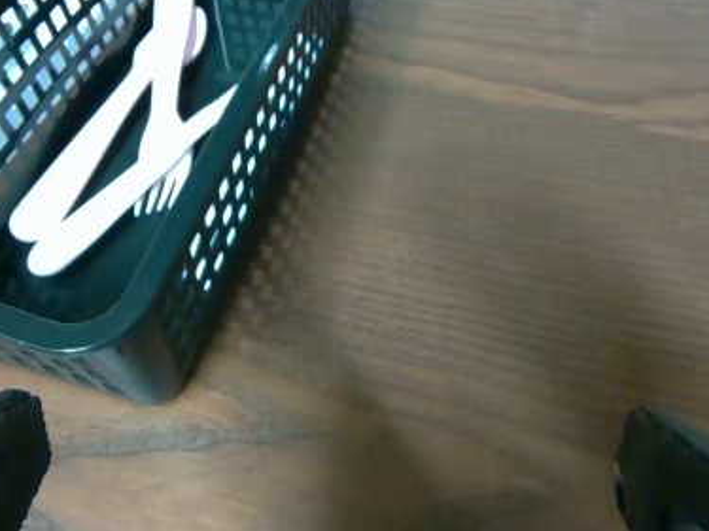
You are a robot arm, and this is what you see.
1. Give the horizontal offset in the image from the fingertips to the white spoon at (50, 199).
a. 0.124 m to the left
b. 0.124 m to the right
a
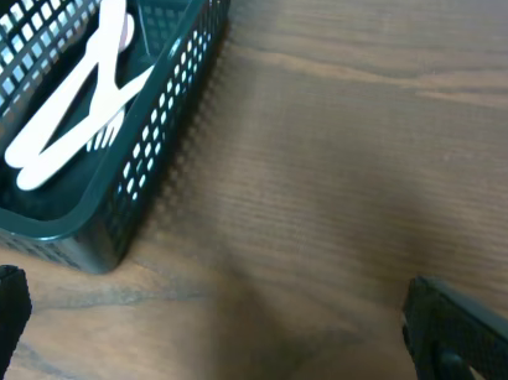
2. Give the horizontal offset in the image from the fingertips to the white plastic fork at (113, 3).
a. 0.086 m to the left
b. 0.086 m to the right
a
